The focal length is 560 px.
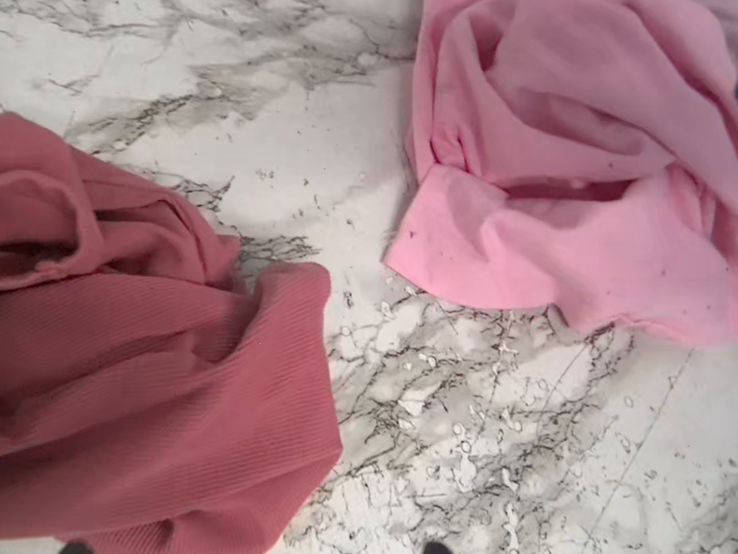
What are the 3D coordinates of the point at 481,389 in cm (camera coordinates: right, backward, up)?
(5.3, -30.4, -5.3)

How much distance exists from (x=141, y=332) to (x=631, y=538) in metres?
0.26

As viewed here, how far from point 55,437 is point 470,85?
0.845 ft

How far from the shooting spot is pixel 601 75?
286 millimetres

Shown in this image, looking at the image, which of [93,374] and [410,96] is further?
[410,96]

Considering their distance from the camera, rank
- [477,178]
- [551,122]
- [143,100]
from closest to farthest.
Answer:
[143,100]
[551,122]
[477,178]

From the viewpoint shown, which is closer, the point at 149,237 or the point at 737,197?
the point at 149,237

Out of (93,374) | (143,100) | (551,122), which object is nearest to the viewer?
(93,374)

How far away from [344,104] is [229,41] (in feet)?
0.25

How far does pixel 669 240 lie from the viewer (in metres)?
0.32

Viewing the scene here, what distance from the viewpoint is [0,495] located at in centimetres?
17.1

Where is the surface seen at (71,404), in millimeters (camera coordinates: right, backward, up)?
(-102, -175, -41)

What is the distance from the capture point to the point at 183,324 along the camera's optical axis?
0.20m

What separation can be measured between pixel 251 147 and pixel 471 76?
122 millimetres

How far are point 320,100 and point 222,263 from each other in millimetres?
139

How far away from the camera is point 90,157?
0.777 feet

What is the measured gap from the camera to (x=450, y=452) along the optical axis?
0.929 ft

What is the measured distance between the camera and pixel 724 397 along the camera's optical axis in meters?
0.37

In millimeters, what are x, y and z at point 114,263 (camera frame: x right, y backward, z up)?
(-105, -212, 5)

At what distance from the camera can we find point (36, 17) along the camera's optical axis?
266 millimetres

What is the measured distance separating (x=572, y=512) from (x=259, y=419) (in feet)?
0.57

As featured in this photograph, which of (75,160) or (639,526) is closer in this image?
(75,160)

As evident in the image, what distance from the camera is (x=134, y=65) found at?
0.28 m
